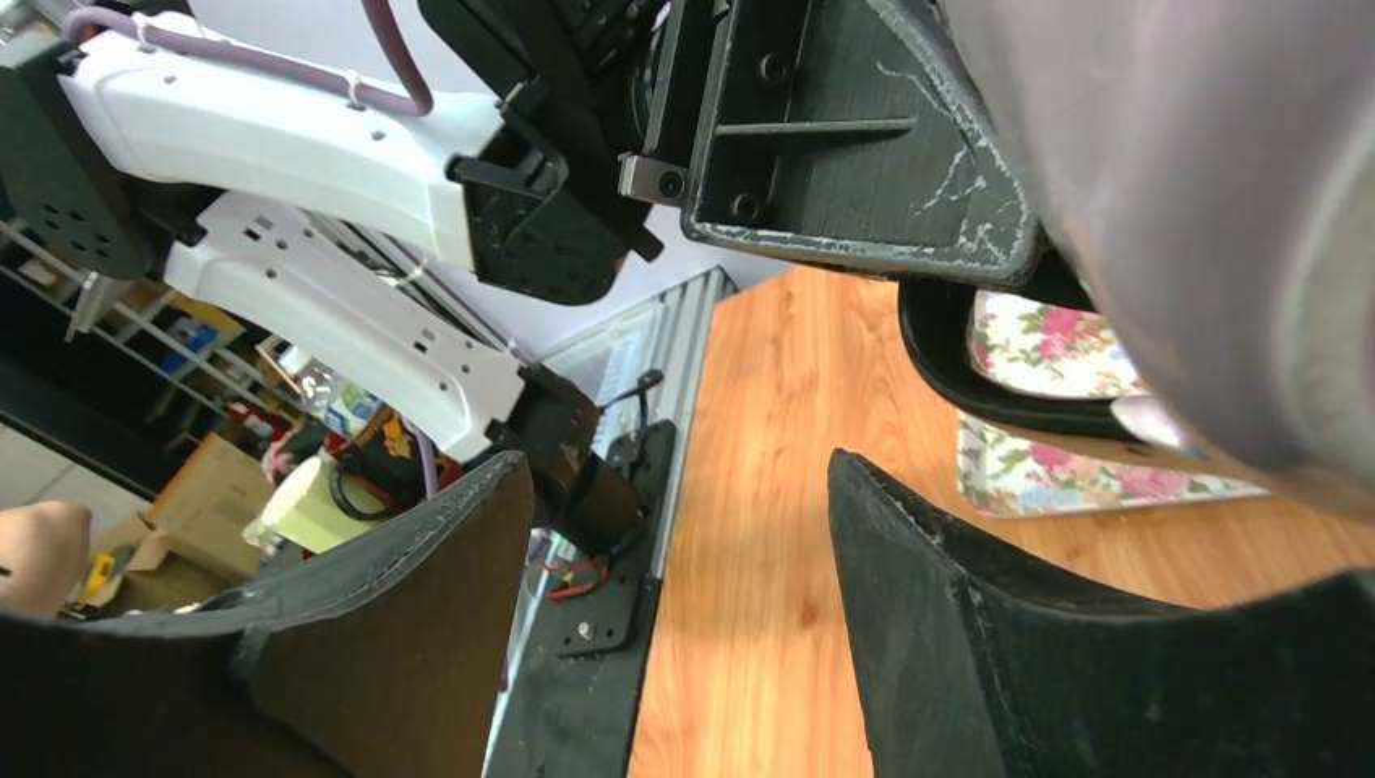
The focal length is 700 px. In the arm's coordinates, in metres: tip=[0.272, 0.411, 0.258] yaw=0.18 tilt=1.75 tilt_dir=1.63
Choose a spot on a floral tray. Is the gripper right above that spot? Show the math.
Floral tray: at (1043, 347)
Going straight down, the gripper lands: below the image
Error right in the image ~ 0.114 m
Error up in the image ~ 0.233 m
Image right, in the arm's axes = (cos(yaw), sin(yaw)) = (cos(0.18), sin(0.18)) = (0.984, 0.179)
Image up, in the arm's axes = (-sin(yaw), cos(yaw)) = (-0.179, 0.984)
Move = error right * image right + error up * image up = 0.114 * (0.984, 0.179) + 0.233 * (-0.179, 0.984) = (0.070, 0.250) m
Goal = tip + move = (0.272, 0.411) + (0.070, 0.250) = (0.342, 0.661) m
Length of the move = sqrt(0.070**2 + 0.250**2) = 0.260 m
Lined up (within 0.02 m)? 0.260 >= 0.02, so no
